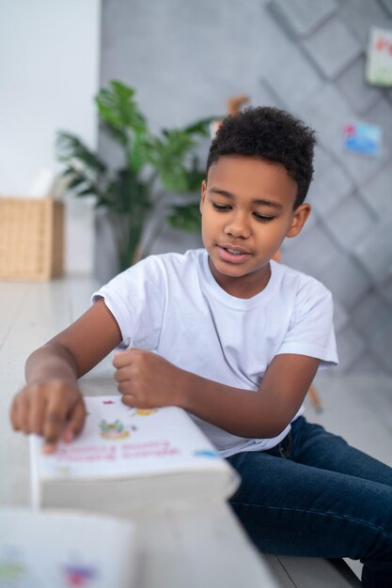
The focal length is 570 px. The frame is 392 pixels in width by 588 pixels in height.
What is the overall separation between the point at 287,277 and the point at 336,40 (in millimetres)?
2354

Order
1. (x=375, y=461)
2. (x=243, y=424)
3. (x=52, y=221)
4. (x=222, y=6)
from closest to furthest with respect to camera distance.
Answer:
1. (x=243, y=424)
2. (x=375, y=461)
3. (x=52, y=221)
4. (x=222, y=6)

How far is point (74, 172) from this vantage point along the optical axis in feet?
7.91

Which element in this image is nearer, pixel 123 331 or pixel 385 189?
pixel 123 331

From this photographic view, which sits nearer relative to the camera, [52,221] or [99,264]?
[52,221]

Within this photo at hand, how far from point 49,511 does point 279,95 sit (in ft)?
9.13

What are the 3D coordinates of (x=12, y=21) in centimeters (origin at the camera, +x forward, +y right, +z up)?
(236, -76, 113)

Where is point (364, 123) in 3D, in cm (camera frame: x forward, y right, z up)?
(299, 88, 89)

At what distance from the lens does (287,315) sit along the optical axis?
0.90 meters

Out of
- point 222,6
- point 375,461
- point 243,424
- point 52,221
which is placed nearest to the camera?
point 243,424

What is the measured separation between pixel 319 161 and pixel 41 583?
2866 millimetres

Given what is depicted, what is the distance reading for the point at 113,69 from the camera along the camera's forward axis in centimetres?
266

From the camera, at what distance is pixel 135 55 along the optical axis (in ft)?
8.73

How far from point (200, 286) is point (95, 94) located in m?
1.83

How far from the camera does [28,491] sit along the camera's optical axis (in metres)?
0.47

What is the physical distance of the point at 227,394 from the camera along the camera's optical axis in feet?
2.30

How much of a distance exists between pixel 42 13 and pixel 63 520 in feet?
8.11

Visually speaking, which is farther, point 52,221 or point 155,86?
point 155,86

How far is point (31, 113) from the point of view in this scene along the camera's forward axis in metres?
2.43

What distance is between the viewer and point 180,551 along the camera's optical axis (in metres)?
0.37

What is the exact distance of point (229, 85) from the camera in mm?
2779

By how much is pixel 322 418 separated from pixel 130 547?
225 cm

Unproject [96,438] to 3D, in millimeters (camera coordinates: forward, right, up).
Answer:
(484, -85, -123)
